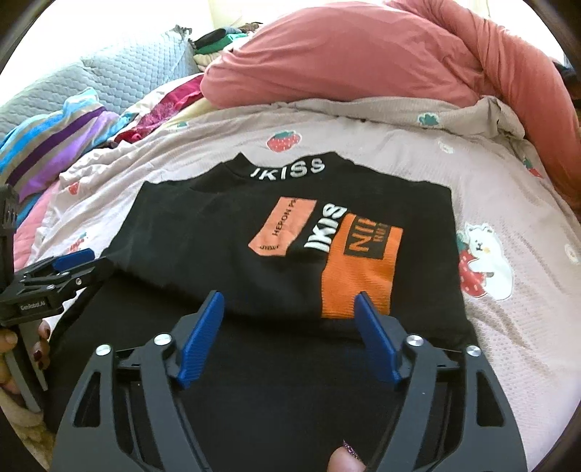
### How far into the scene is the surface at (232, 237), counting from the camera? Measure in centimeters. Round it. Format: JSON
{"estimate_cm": 20}

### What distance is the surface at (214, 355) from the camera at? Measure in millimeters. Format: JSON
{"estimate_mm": 133}

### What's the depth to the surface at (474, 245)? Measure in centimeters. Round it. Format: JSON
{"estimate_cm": 16}

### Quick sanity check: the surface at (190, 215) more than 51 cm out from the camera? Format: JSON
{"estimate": false}

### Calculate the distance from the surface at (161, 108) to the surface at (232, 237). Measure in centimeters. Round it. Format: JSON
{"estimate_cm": 82}

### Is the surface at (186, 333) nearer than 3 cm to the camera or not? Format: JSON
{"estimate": false}

